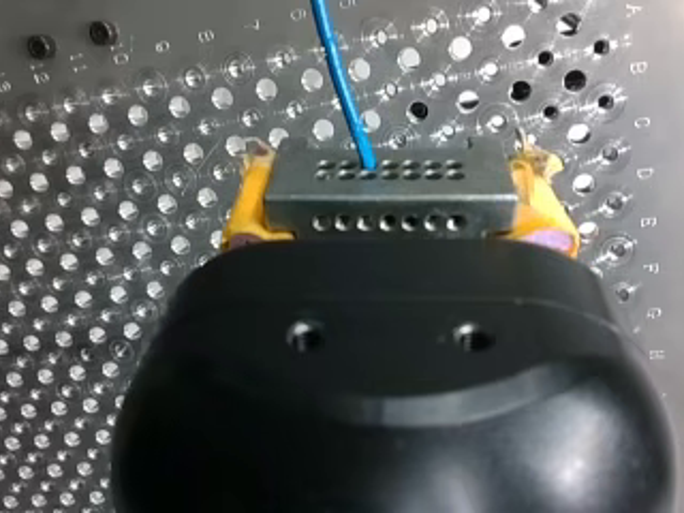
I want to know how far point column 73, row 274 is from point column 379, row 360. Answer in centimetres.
28.4 centimetres
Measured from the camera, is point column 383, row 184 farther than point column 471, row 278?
yes
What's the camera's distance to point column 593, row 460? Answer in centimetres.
7.0 centimetres
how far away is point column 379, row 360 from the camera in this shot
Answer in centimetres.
7.4 centimetres
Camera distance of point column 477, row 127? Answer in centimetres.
25.6 centimetres
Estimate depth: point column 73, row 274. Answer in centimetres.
32.3 centimetres
